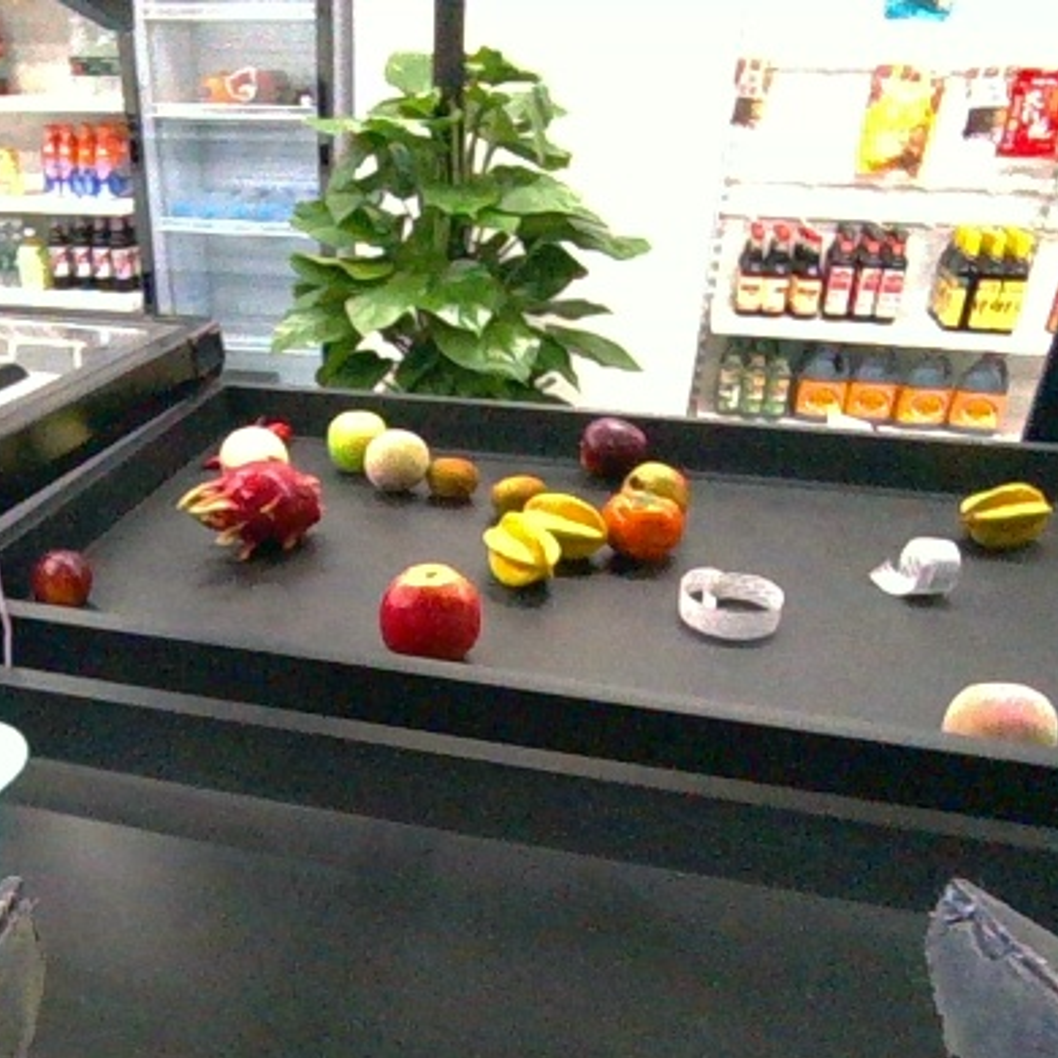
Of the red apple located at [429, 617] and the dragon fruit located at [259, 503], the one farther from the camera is the dragon fruit.
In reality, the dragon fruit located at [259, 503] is 9.0 cm wide.
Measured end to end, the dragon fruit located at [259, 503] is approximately 14.2 cm.
